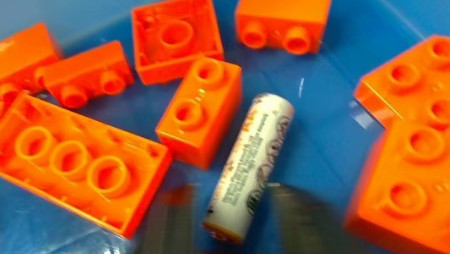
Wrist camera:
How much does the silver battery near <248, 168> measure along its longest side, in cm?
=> 5.1
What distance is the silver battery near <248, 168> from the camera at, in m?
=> 0.106
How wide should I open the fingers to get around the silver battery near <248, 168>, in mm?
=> 14
